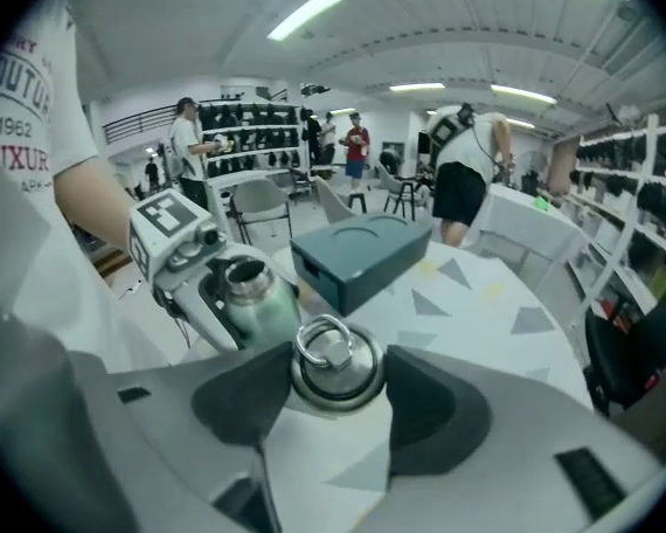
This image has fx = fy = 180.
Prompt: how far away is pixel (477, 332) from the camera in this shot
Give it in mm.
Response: 204 millimeters

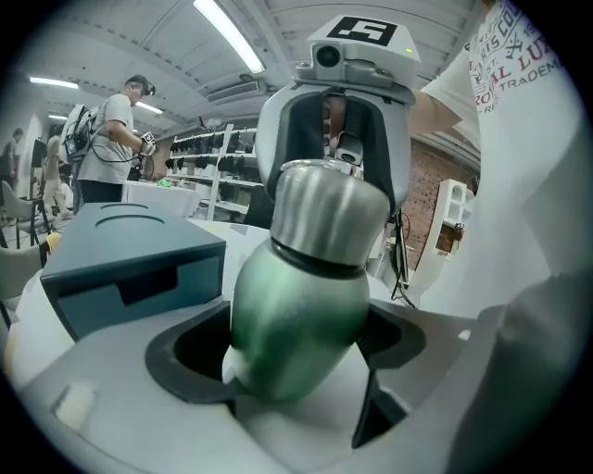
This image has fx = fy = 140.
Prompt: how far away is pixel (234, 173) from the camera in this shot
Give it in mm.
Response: 2086 millimeters

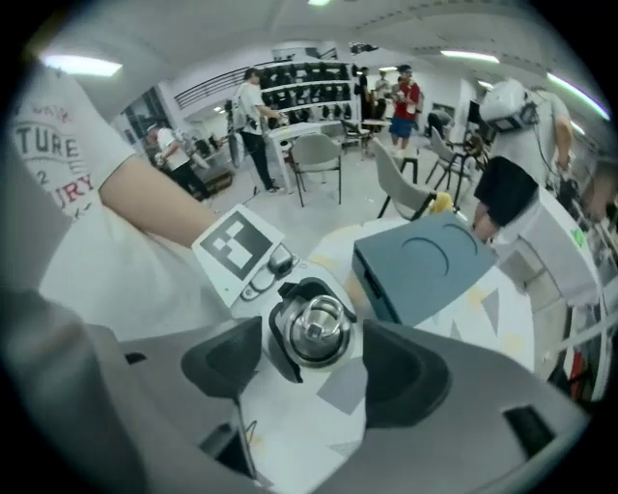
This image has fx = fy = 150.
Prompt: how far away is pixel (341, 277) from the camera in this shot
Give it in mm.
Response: 276 millimeters

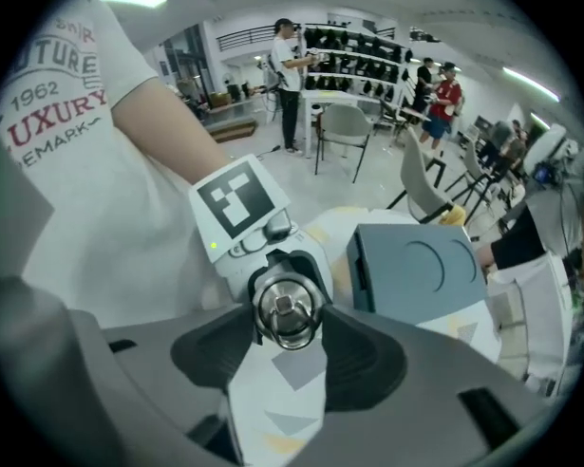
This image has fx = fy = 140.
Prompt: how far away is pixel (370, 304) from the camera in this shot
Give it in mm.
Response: 152 millimeters

